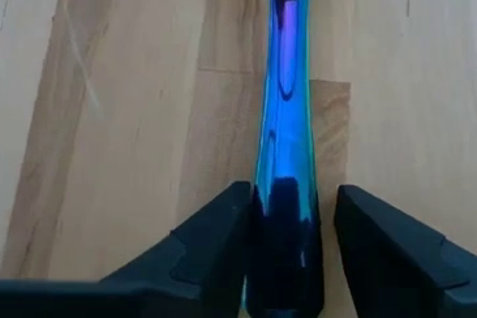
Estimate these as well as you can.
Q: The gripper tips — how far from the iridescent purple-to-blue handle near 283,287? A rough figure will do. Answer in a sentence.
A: Measured at the fingertips, my distance to the iridescent purple-to-blue handle near 283,287 is 2 centimeters.
